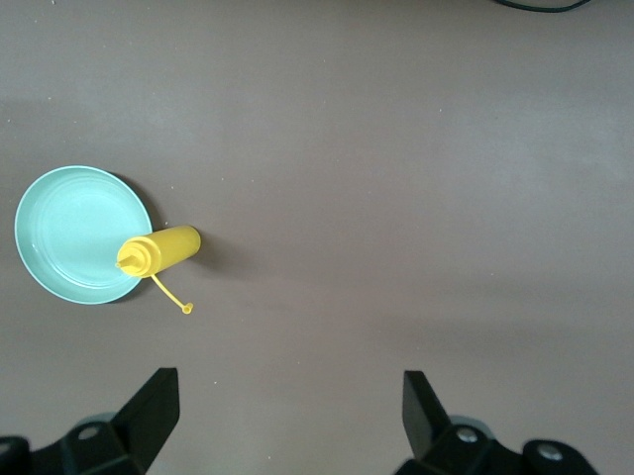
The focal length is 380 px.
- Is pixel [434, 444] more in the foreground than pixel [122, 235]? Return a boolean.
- True
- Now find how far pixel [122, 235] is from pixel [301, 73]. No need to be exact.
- 14 inches.
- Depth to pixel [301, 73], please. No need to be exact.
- 20 inches.
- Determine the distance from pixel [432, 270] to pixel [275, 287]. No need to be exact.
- 9 inches.
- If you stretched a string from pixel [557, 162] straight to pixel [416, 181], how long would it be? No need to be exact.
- 8 inches.
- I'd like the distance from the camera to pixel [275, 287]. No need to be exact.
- 22 inches.
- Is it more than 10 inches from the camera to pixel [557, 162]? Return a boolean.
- True
